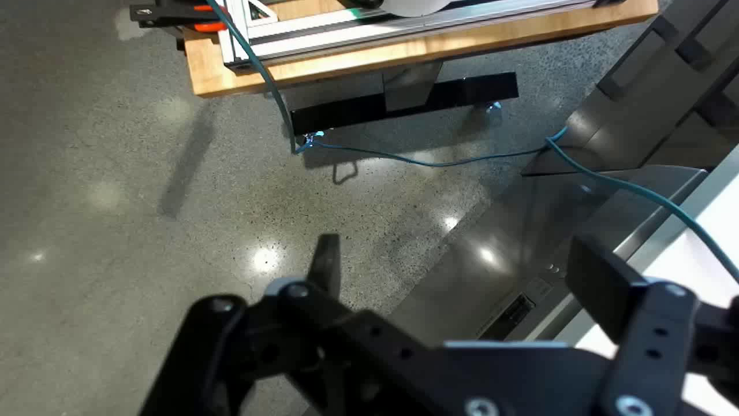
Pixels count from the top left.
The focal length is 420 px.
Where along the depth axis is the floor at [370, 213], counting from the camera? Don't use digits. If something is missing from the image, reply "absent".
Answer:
One hundred thirty-one centimetres.
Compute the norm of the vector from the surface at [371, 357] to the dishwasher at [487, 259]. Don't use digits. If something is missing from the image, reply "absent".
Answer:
Eighty-three centimetres.
